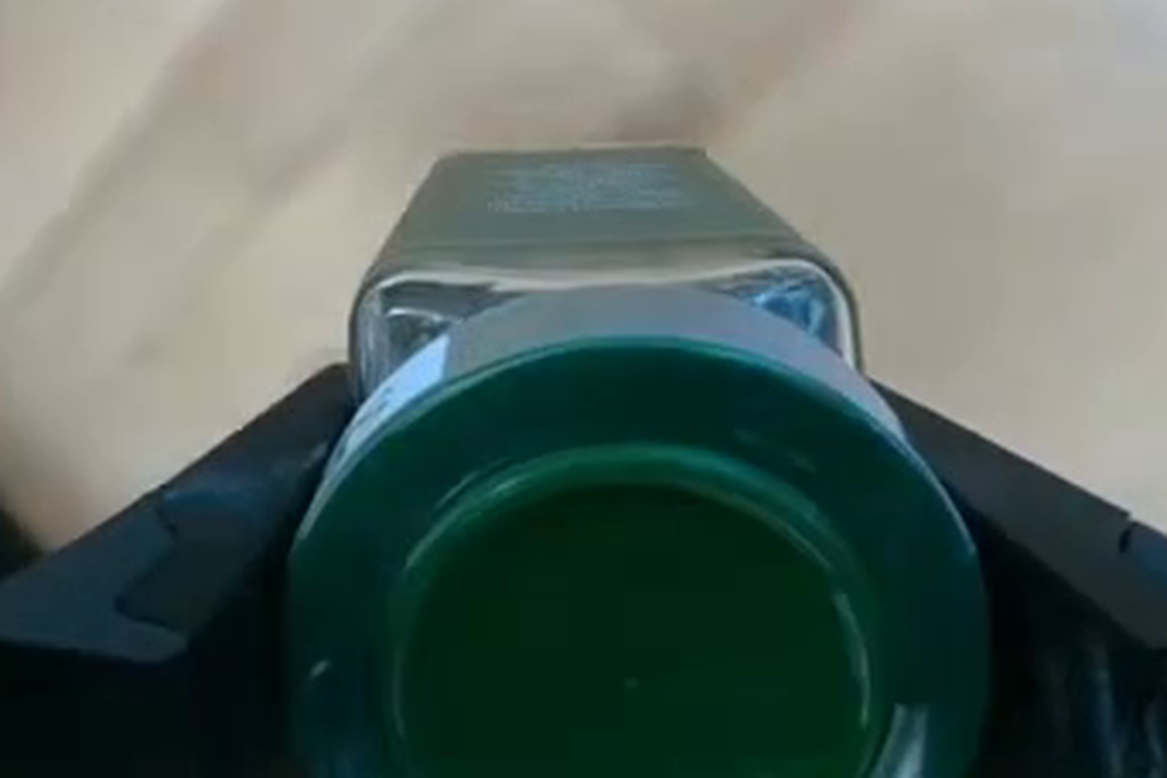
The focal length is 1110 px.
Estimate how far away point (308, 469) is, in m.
0.083
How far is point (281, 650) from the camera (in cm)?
7.3
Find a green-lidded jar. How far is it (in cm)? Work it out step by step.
Location: (639, 639)
Edge pixels: (319, 494), (943, 494)
Size in pixels = 943 − 319 = 624 px
True size ≈ 3.9 cm
Distance = focal length × true size ÷ size in pixels = 1110 × 3.9 ÷ 624 = 6.9 cm
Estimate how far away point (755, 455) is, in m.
0.068
